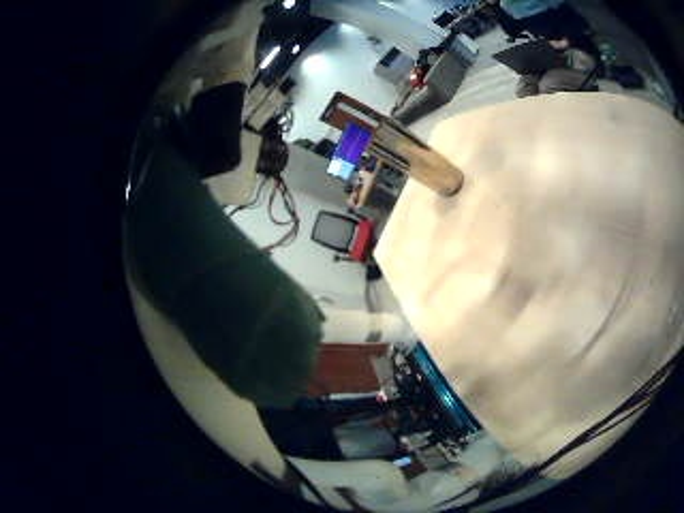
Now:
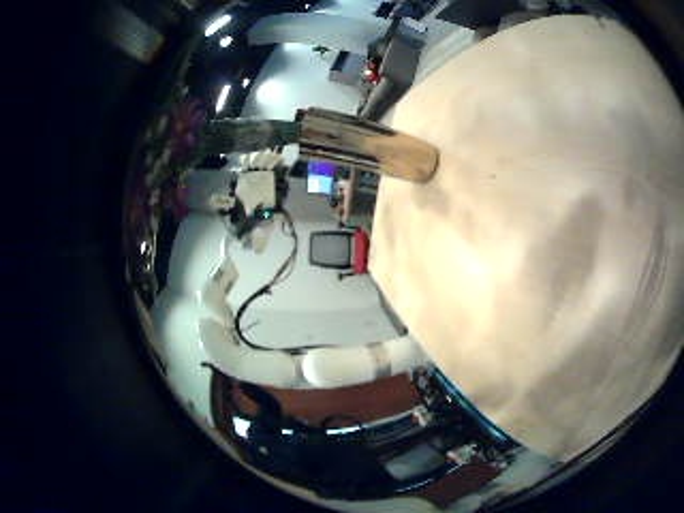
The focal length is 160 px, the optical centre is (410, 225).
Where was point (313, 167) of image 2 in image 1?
[339, 151]
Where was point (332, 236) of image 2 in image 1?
[338, 219]
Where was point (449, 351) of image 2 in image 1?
[435, 327]
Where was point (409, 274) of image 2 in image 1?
[415, 263]
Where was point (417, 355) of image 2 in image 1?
[404, 331]
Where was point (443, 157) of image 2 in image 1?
[466, 181]
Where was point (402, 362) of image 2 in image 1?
[391, 333]
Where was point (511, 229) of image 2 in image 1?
[500, 243]
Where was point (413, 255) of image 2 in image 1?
[423, 249]
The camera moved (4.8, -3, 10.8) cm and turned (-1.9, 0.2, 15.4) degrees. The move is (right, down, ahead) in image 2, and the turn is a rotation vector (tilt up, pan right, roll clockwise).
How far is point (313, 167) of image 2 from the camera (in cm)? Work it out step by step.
Match in image 1: (339, 151)
Lens distortion: too large to triangulate
Depth by eye ~ 168.7 cm
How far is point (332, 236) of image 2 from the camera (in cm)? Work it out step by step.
Match in image 1: (338, 219)
Lens distortion: small
With the camera's turn undone = (338, 219) rotated by (1.9, -0.2, -15.4) degrees = (338, 233)
Shift in x = 338 - 332 = 6 px, too small to triangulate
Depth by eye ~ 195.2 cm
